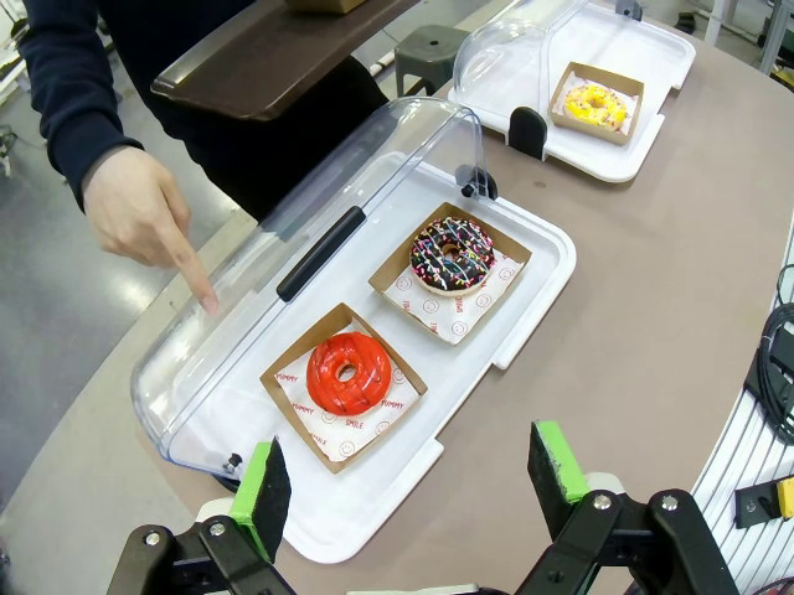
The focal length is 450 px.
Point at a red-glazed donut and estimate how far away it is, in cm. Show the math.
Pixel: (343, 397)
Edge pixels: (308, 378), (390, 370)
Apparent size = sqrt((390 - 308)^2 + (378 - 370)^2) = 82 px
Physical size ≈ 8.7 cm
Distance from the camera = focal length * physical size / apparent size = 450 * 8.7 / 82 = 47.7 cm
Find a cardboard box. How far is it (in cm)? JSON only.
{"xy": [622, 83], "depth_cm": 59.2}
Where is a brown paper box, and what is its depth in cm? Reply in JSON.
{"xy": [505, 244], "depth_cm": 50.3}
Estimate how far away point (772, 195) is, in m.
0.490
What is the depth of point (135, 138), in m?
2.426
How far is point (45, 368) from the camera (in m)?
1.759
